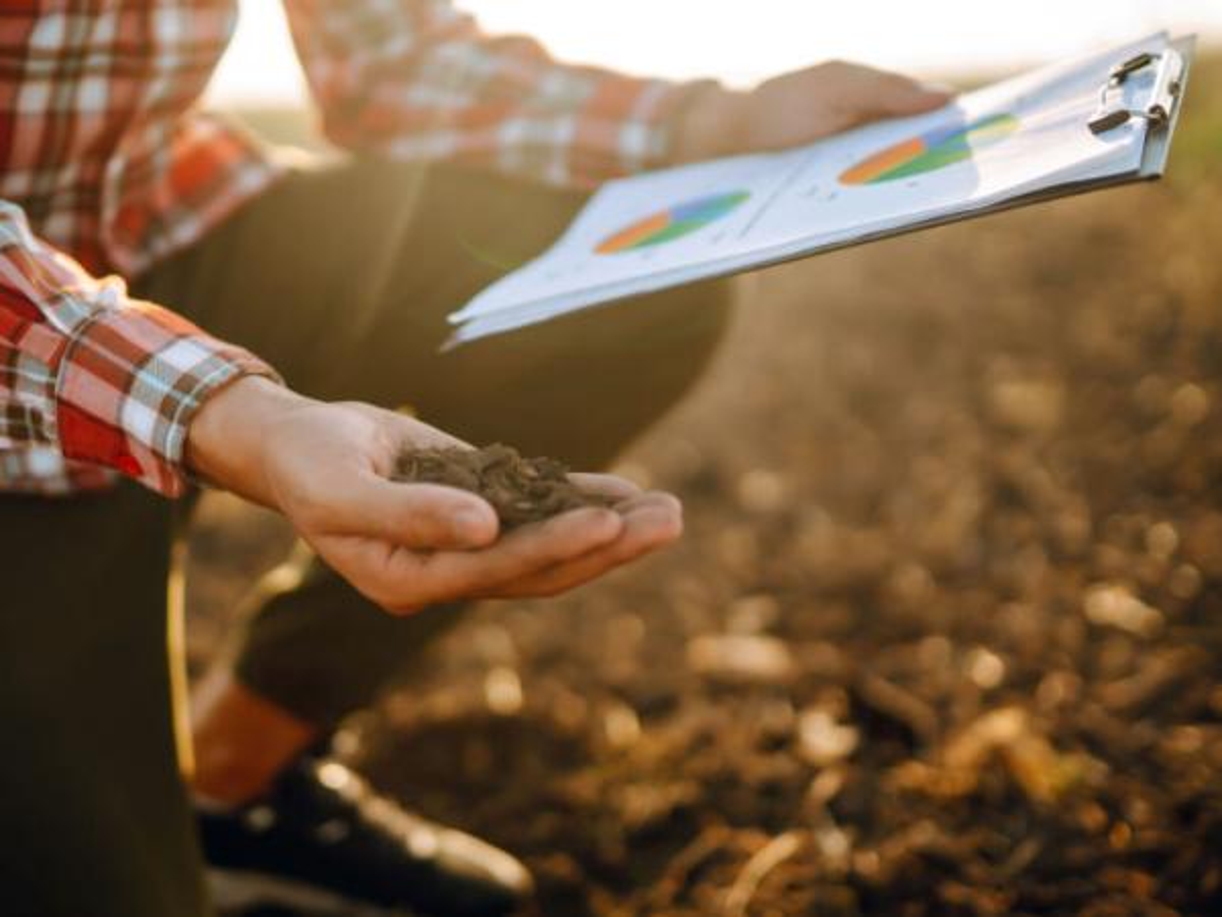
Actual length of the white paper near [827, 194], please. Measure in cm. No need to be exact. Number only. 29
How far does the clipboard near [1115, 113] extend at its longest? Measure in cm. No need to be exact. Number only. 29
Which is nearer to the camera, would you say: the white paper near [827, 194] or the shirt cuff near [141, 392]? shirt cuff
